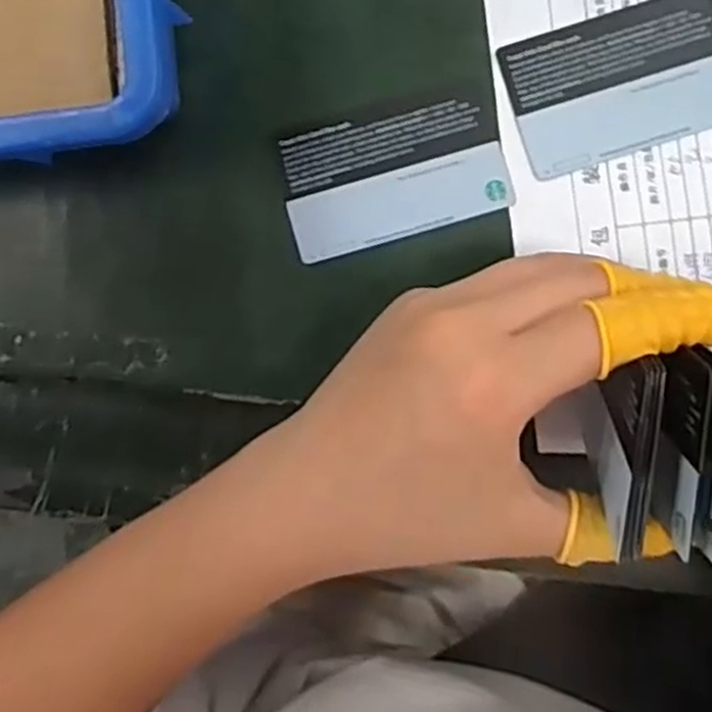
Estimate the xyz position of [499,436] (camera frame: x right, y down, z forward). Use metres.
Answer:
(0.039, 0.019, 0.223)

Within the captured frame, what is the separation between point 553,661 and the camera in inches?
16.47

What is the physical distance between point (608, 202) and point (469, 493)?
0.13 m

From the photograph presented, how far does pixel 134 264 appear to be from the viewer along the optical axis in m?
0.31

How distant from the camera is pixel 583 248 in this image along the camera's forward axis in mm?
292

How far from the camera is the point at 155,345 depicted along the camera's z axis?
1.028ft

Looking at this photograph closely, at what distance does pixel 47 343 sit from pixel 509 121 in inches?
7.74

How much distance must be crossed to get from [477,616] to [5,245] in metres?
0.28

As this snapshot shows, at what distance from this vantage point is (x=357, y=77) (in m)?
0.29

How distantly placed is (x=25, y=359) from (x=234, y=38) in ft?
0.48

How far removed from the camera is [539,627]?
42.3cm

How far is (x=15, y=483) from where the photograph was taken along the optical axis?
0.34 meters

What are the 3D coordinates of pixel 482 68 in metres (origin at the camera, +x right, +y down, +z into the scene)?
(0.049, -0.110, 0.285)

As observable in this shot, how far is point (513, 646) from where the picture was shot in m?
0.42

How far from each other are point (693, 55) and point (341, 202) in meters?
0.14

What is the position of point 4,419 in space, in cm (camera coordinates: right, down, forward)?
(-13.7, 2.0, 33.3)

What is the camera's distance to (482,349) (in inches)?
8.68

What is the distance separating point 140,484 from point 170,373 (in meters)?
0.05
